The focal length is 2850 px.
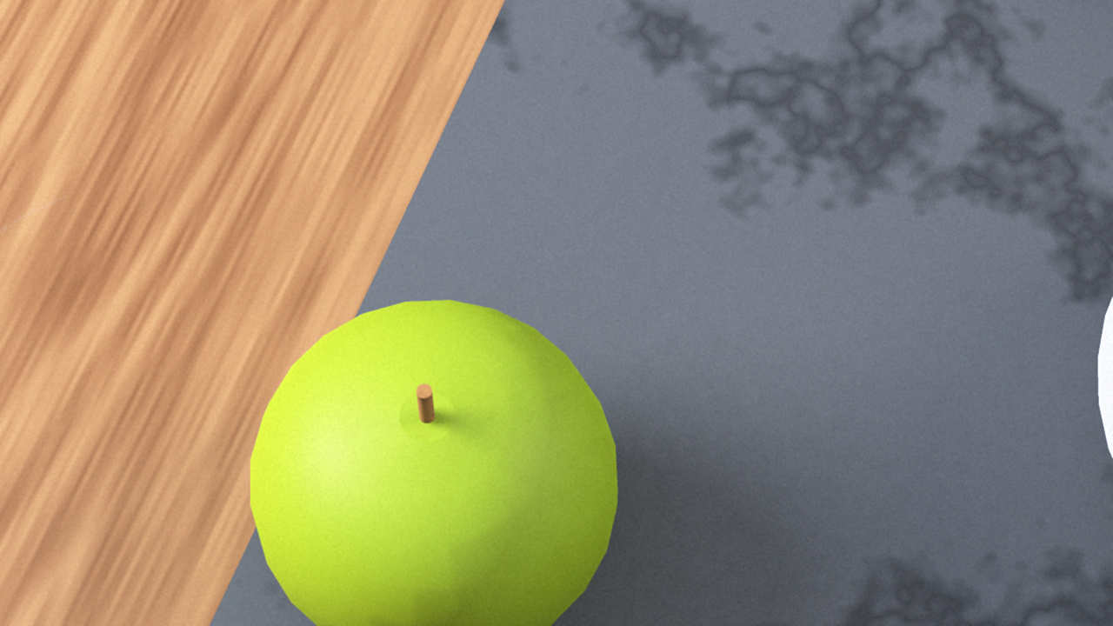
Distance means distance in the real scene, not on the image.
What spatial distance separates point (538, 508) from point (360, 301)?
86 millimetres

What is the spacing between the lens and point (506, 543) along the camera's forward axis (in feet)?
1.493

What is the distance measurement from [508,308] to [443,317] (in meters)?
0.059

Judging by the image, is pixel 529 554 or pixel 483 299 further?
pixel 483 299

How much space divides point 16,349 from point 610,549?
0.380 ft

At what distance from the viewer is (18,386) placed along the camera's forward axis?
521mm

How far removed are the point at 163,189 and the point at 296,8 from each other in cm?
4.6

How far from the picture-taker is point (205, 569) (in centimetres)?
50.6

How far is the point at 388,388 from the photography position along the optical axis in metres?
0.459

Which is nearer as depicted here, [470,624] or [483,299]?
[470,624]

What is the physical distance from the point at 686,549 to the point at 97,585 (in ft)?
0.343

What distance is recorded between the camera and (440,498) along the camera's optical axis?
452mm

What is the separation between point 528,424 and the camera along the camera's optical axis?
459 millimetres

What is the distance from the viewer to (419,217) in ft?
1.757

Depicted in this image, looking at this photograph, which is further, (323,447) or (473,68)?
(473,68)

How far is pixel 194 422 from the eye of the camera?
51.8 centimetres

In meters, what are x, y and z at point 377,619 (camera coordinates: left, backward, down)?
(0.029, -0.460, 0.049)

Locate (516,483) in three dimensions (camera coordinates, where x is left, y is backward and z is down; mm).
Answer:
(6, -455, 27)

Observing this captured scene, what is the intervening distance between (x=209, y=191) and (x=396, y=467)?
0.105 metres

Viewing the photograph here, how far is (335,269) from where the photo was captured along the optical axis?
0.531 m

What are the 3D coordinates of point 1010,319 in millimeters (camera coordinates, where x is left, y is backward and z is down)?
(-84, -526, 1)
